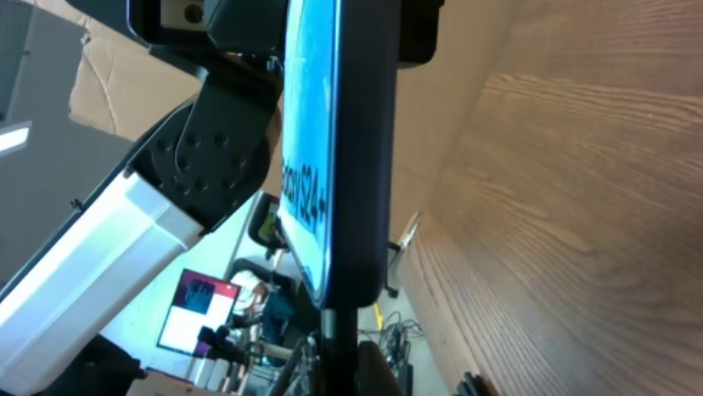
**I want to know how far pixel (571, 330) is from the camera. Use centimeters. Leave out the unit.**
45.1

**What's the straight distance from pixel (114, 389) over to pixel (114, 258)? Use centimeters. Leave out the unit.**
12.4

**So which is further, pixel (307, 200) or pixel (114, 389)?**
pixel (114, 389)

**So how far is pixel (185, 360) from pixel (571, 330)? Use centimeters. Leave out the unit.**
298.5

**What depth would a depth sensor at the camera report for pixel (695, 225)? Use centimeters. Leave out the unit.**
36.5

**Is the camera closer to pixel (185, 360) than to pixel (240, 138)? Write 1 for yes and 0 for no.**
0

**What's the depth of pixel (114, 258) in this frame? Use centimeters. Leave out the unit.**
27.6

